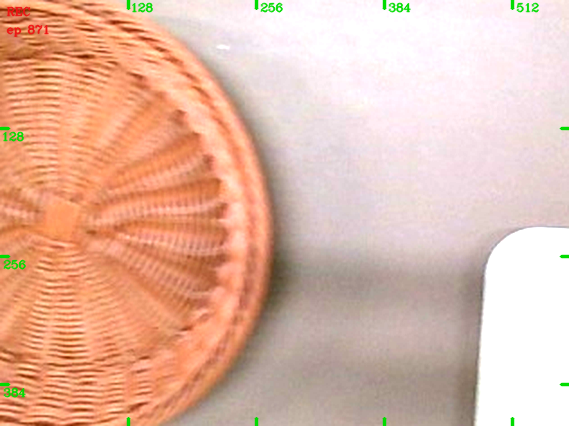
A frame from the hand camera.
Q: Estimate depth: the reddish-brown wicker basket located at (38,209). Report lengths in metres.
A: 0.508 m.
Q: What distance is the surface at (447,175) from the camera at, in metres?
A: 0.471 m.
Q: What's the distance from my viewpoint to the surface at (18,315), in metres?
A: 0.520 m.
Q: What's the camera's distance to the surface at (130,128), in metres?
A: 0.488 m.
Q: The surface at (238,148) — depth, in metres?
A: 0.433 m.
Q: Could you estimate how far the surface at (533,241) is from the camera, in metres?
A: 0.463 m.
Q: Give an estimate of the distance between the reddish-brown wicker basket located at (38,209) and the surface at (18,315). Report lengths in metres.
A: 0.078 m.
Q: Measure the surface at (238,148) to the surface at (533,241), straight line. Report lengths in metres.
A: 0.208 m.
